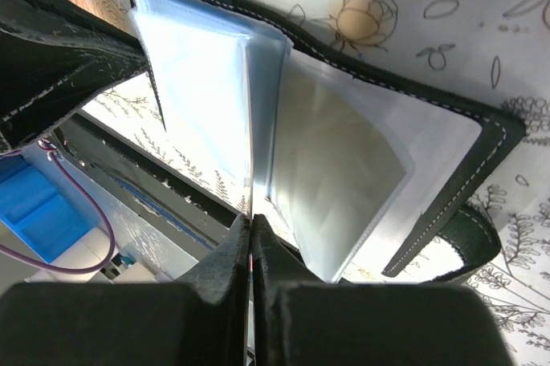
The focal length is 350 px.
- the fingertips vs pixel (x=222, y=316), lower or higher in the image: Higher
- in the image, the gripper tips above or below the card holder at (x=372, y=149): Below
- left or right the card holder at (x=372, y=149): Right
